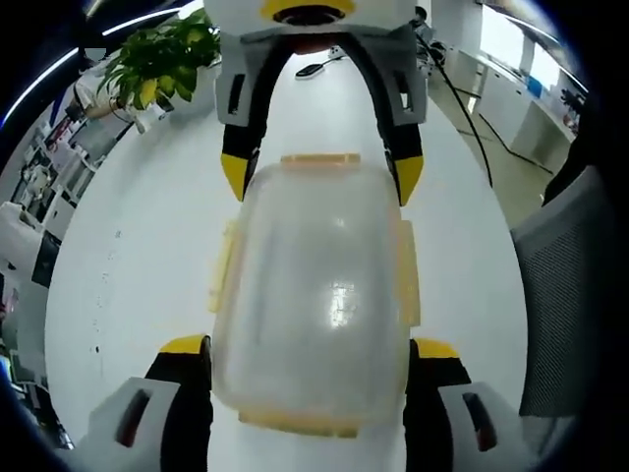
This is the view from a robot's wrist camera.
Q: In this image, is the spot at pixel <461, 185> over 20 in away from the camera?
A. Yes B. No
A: B.
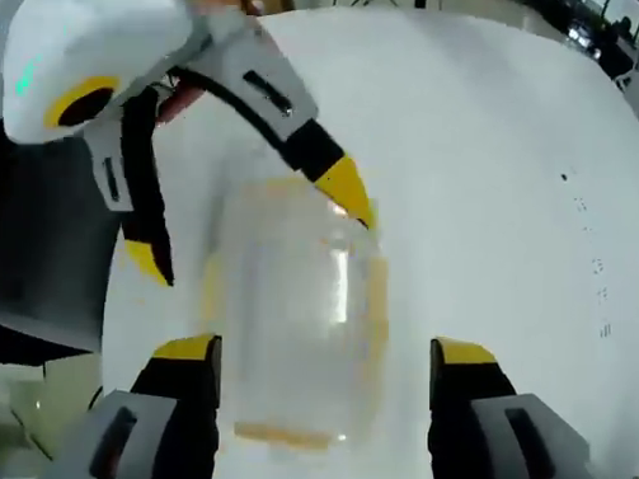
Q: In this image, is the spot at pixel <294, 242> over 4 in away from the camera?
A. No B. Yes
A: B.
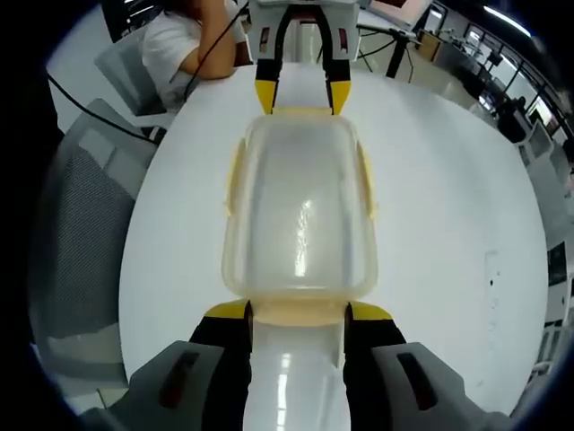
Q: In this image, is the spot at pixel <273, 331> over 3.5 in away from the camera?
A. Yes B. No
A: A.
